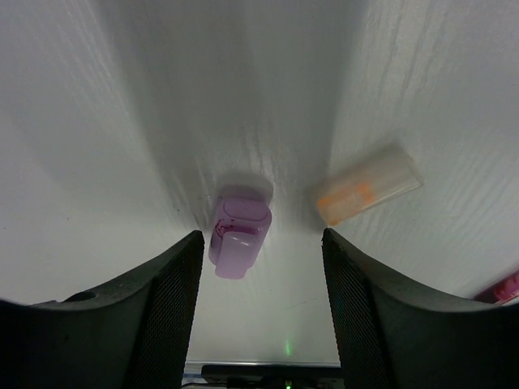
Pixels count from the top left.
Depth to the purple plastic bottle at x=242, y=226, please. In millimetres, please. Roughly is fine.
128
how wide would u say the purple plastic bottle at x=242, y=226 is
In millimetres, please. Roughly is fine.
21
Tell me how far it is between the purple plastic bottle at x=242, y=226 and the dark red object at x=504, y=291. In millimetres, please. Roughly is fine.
164
